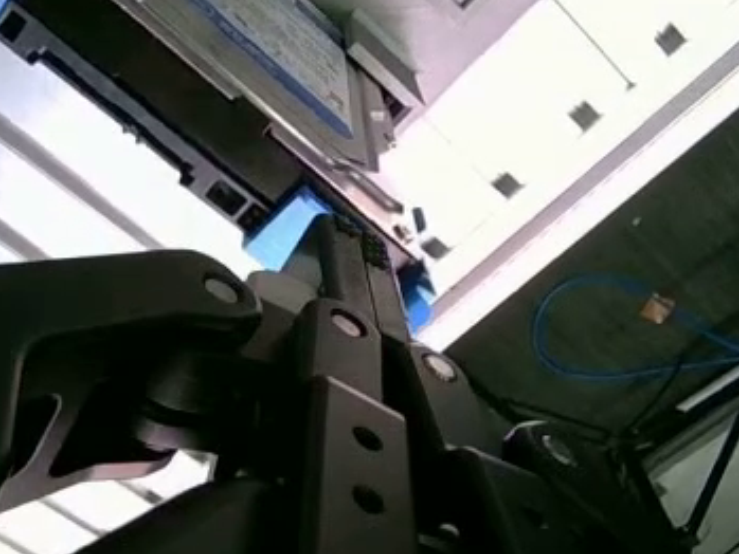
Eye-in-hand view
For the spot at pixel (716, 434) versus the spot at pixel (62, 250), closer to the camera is the spot at pixel (62, 250).
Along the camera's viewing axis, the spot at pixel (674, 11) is 33 centimeters out.
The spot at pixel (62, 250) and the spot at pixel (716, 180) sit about 112 centimeters from each other.
